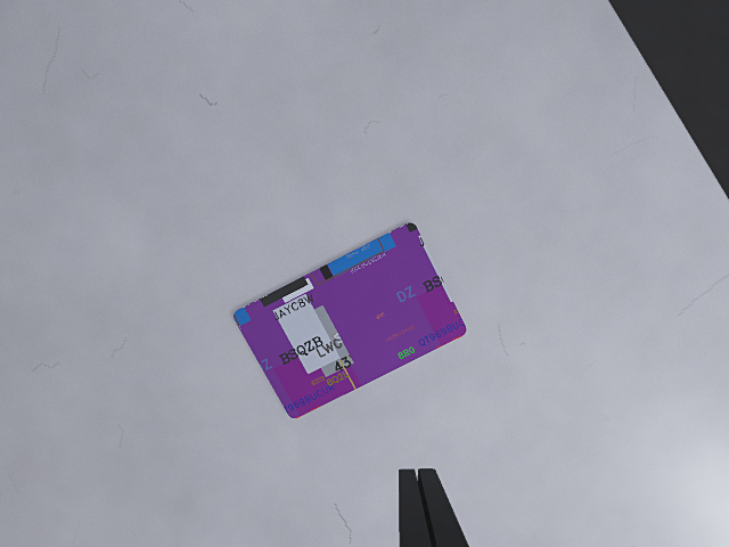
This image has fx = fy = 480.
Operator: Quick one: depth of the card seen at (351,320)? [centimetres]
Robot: 20.2
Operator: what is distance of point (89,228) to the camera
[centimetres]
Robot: 19.5
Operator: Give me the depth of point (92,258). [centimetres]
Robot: 19.7
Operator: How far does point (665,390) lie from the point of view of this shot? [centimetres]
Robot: 21.1
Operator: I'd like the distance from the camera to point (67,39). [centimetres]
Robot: 18.4
